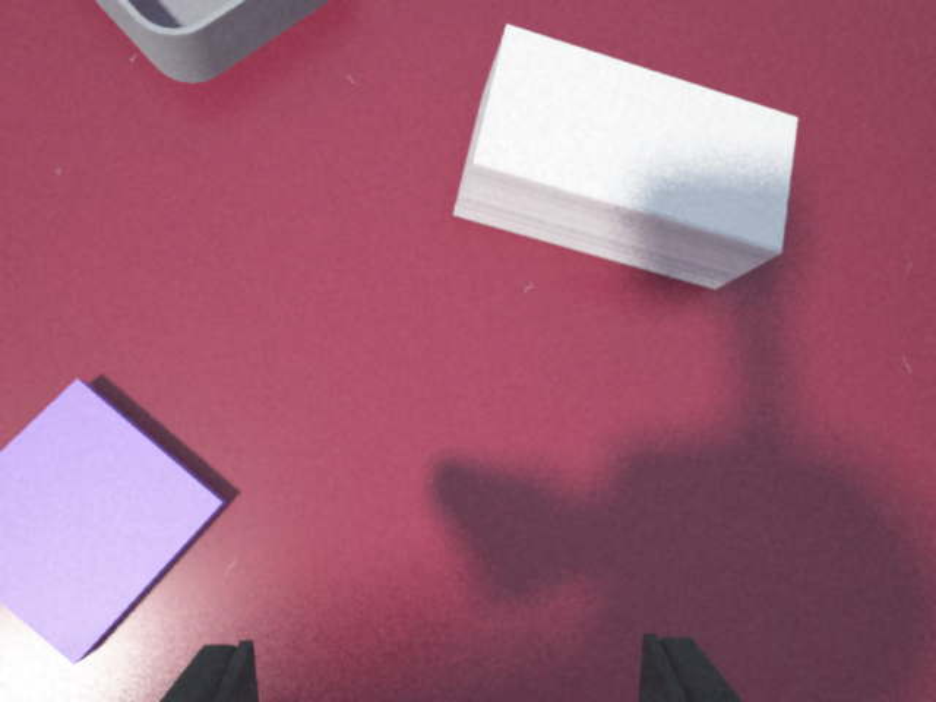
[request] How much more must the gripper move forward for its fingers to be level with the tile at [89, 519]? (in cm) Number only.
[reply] 8.8
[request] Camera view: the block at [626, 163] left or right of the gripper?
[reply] right
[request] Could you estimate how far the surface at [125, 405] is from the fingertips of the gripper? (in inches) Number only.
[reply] 6.1
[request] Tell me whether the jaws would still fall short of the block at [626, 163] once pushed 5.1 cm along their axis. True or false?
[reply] True
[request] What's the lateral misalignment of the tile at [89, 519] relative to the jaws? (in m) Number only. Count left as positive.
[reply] 0.108
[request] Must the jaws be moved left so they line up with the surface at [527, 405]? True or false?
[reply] False
